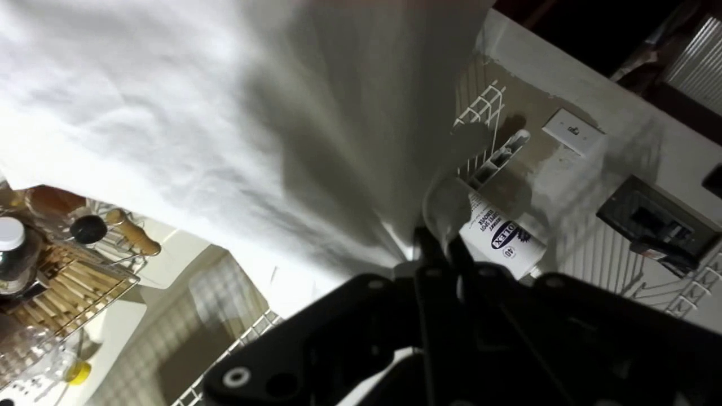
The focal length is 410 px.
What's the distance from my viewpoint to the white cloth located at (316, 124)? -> About 17.6 centimeters.
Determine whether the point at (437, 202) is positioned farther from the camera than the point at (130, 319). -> Nope.
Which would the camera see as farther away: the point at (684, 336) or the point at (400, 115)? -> The point at (400, 115).
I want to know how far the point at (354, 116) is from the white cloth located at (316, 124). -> About 1.7 centimeters.
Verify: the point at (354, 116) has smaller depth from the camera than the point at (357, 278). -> Nope.
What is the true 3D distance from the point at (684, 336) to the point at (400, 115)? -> About 12.3 centimeters.
